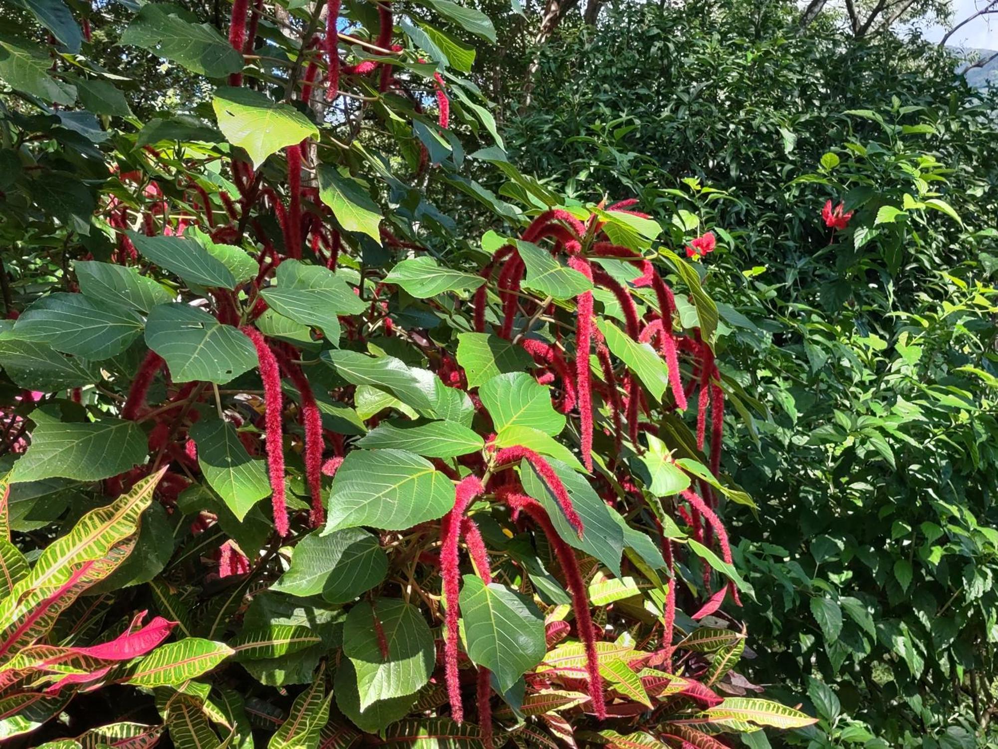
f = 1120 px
(1) The drooping red flower spike at (454, 585) vs the fuzzy red flower tassel at (271, 425): which is larger in real life?
Solution: drooping red flower spike
(2) How far off is the green leaf at (81, 450) from whoever took this picture? Use meters. Just the number.
Solution: 1.51
(3) Can the hand, opened 0.008 m, get around the fuzzy red flower tassel at (271, 425)? Write 1 for yes and 0 for no.
Solution: 0
(4) gripper aperture needed for the drooping red flower spike at (454, 585)? Use meters. Just the number.
Solution: 0.02
(5) Can you estimate how long the green leaf at (81, 450) is? Use meters. Just the number.
Solution: 0.18
